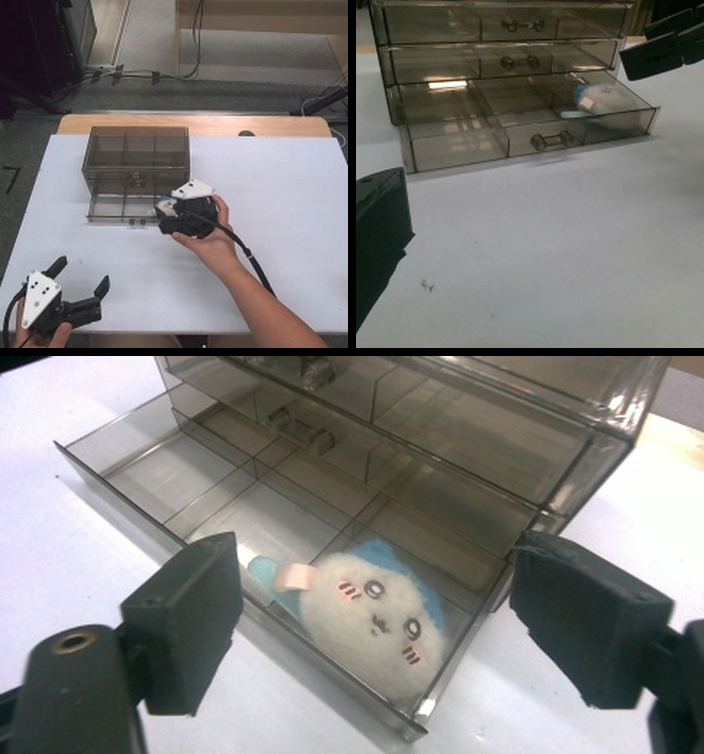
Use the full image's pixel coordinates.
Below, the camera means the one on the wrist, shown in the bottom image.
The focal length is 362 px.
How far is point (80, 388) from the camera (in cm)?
27.2
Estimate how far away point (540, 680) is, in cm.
16.0
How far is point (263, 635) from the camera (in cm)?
16.5
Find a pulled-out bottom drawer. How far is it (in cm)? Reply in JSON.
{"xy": [208, 512], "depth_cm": 20.4}
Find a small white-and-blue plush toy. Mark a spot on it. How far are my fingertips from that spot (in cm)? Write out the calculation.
Where the fingertips would meet: at (380, 575), depth ≈ 11.2 cm
Small white-and-blue plush toy: at (379, 609), depth ≈ 13.6 cm
Forward = object depth − fingertip depth = 13.6 − 11.2 = 2.4 cm
Right of the fingertips ≈ 0.2 cm
Down from the fingertips ≈ 1.4 cm
Straight-line distance = √(forward² + right² + down²) = √(2.4² + 0.2² + 1.4²) = 2.8 cm
